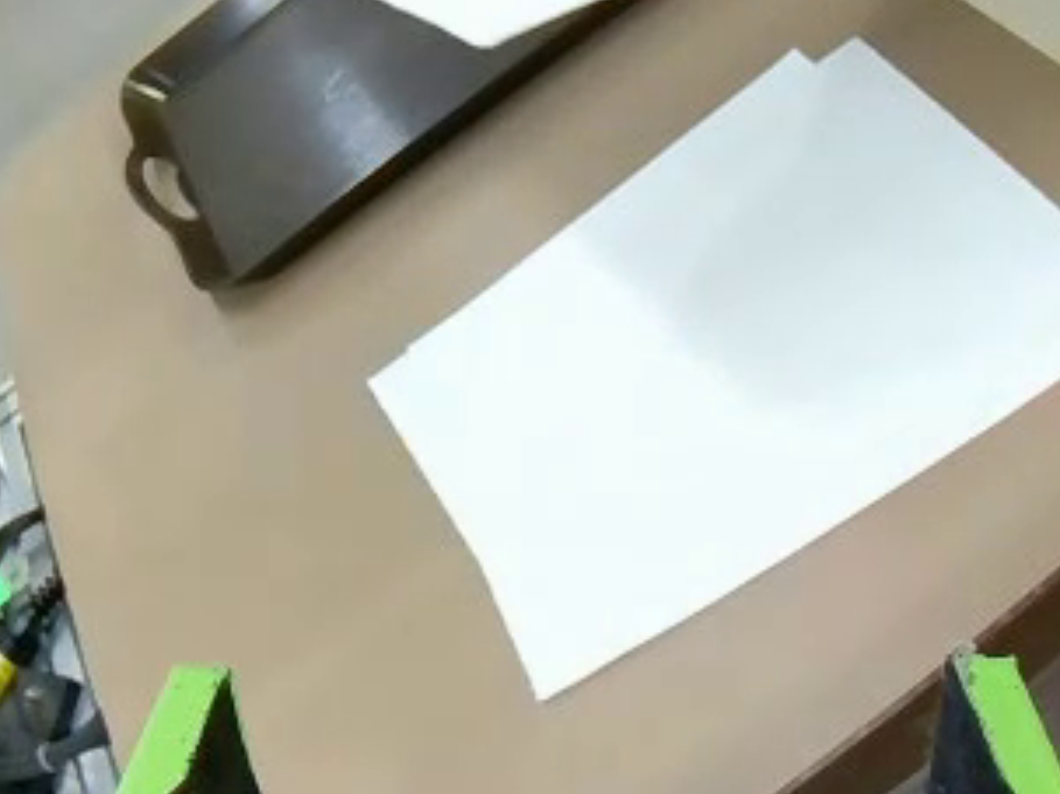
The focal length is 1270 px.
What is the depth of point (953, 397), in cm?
52.9
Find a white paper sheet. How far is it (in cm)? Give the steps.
Pixel: (830, 288)
Endpoints: (464, 533), (1001, 165)
Span in pixels = sqrt((1001 - 464)^2 + (533 - 165)^2) = 651 px
Actual span ≈ 31.2 cm
Depth = focal length * actual span / span in pixels = 1270 * 31.2 / 651 = 60.9 cm
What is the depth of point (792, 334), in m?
0.58
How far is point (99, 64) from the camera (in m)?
2.95
